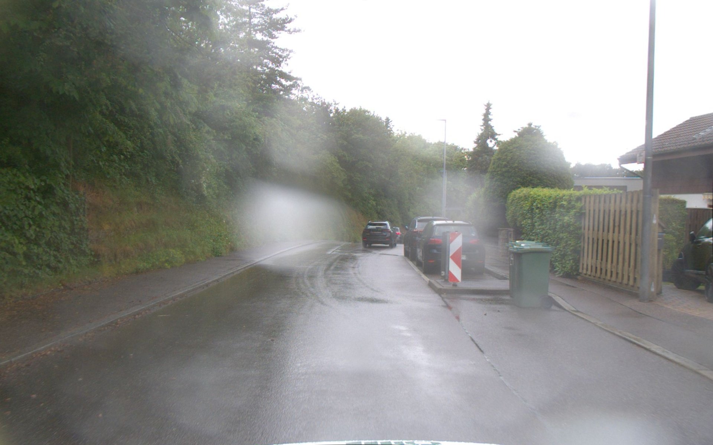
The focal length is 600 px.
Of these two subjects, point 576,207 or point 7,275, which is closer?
point 7,275

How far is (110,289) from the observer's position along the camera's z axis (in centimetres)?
1114

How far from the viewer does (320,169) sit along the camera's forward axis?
184 ft

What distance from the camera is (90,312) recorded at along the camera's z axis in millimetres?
8784

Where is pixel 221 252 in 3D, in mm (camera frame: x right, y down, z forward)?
(-4798, 1099, 20474)

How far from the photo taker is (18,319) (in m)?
8.03

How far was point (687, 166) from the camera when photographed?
24.2 m

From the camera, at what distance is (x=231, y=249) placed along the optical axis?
23.0 m

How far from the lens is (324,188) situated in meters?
55.3

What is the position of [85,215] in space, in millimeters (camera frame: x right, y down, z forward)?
(-5851, -63, 12690)

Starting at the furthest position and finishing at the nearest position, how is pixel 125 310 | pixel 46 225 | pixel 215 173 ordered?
pixel 215 173, pixel 46 225, pixel 125 310

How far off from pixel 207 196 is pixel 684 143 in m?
18.3

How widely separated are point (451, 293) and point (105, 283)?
7.04m

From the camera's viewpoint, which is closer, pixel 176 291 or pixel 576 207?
pixel 176 291

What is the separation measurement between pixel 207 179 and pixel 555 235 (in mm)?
12131

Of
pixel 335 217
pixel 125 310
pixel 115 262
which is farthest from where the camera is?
pixel 335 217

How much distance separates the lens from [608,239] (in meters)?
12.6

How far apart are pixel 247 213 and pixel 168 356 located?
21.4 meters

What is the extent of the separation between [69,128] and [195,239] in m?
7.79

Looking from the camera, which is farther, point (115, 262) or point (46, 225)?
point (115, 262)

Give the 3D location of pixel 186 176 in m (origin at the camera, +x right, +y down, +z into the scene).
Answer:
(-5.88, -1.36, 20.06)

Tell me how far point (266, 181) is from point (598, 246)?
2040 centimetres

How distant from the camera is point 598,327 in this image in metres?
8.74
